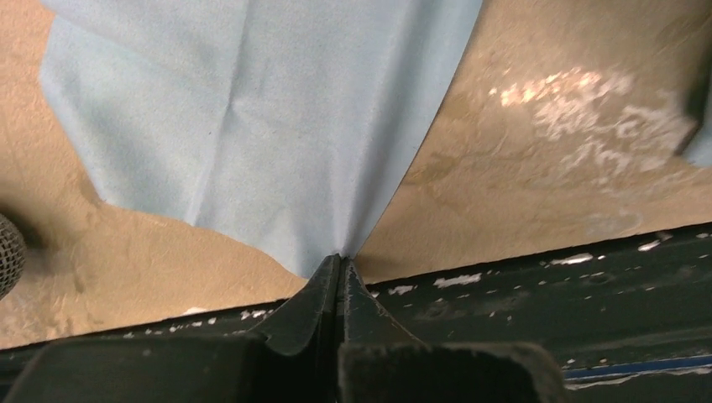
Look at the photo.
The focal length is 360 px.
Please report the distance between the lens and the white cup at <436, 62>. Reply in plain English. I don't see a white cup.
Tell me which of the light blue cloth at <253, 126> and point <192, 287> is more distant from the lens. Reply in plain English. Probably point <192, 287>.
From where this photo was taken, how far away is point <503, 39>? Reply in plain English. That's 10.7 cm.
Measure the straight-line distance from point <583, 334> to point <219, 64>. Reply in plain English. ~17.5 cm
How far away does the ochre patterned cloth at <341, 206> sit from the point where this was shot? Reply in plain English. There isn't an ochre patterned cloth in this view.
